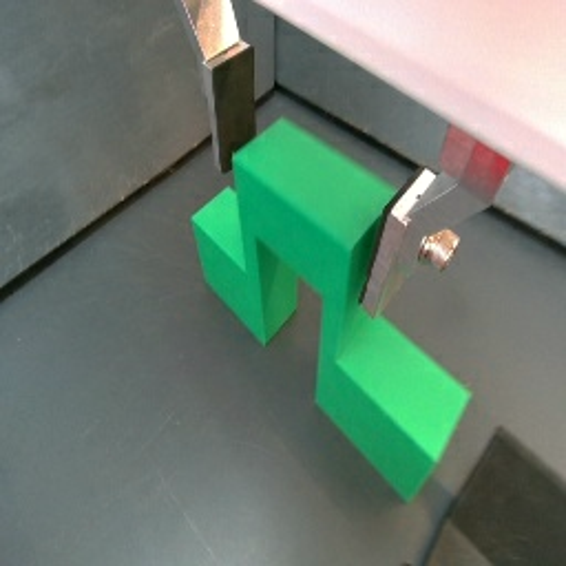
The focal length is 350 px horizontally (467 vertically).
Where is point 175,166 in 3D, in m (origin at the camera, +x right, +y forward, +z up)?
(-0.090, 0.311, 0.080)

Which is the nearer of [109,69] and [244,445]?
[244,445]

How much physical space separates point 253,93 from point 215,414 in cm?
12.9

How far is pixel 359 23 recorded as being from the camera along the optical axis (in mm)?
72

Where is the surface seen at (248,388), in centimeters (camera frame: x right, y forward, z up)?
(-1.6, 20.3, -4.5)

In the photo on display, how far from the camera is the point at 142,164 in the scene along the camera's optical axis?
0.290 meters

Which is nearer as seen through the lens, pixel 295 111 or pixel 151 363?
pixel 151 363

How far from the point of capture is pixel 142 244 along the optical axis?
0.264 metres

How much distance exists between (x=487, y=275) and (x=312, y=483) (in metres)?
0.163

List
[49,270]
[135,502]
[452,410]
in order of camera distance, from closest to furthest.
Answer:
[452,410], [135,502], [49,270]

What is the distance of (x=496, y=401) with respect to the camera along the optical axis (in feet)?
0.632

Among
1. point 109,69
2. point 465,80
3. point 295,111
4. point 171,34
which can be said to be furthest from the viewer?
point 295,111

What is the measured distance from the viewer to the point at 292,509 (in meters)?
0.170

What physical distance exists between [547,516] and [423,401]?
5.7cm

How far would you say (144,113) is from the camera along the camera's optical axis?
29.0cm

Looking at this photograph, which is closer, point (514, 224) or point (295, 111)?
point (514, 224)

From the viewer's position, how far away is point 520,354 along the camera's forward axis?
0.206 metres

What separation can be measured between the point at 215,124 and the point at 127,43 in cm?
18.0

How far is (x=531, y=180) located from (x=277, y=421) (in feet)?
0.728

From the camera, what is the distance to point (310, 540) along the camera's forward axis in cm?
16.3

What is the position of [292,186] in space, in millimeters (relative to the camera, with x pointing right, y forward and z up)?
(6, 133, 28)

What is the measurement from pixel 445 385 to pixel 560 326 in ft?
0.407

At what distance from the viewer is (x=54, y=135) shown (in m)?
0.255
